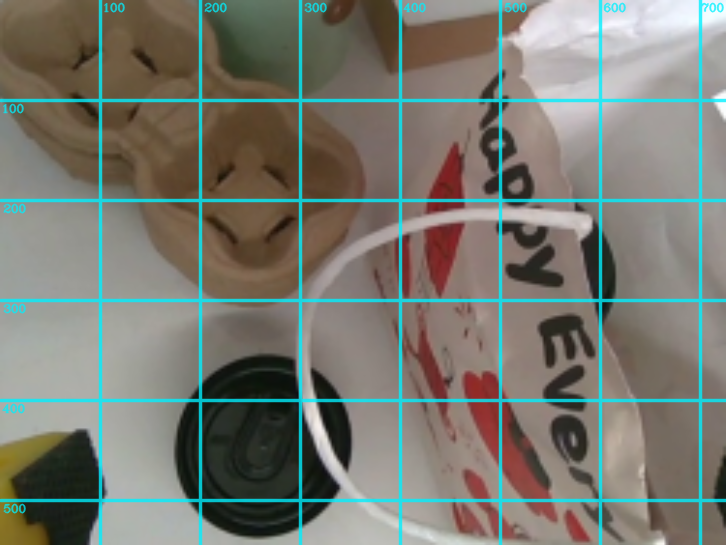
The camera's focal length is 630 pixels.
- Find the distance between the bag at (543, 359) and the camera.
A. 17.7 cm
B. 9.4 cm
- A
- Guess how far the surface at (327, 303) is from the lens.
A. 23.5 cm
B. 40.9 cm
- B
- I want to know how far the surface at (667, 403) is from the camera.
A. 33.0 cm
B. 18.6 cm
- A
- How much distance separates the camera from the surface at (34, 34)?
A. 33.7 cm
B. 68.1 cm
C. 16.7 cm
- A
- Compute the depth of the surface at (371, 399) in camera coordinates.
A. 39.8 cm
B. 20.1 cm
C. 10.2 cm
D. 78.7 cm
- A
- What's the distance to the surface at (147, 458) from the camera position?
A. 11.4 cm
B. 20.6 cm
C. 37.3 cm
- C
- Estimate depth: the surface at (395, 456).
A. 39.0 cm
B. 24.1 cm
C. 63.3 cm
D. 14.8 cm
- A
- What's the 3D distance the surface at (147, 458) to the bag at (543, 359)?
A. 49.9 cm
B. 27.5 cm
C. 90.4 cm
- B
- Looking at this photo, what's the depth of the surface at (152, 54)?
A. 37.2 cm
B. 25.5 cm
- A
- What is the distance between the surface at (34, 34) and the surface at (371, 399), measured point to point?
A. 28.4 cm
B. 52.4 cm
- A
